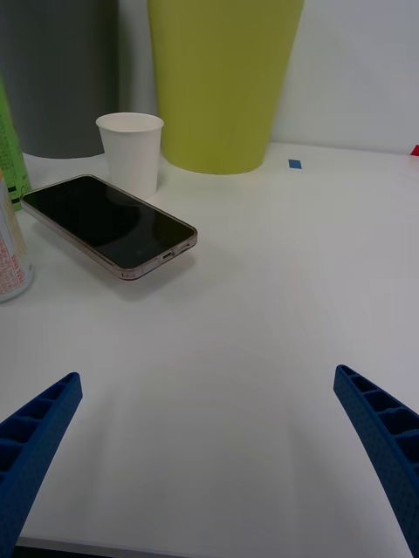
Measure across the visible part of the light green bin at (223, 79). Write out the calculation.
Physical size ≈ 16.2 cm
Opposite edges: (156, 87), (281, 87)
Size in pixels = 281 − 156 = 125 px
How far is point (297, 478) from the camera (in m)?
0.18
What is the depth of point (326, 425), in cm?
20.0
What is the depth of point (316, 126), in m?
0.60
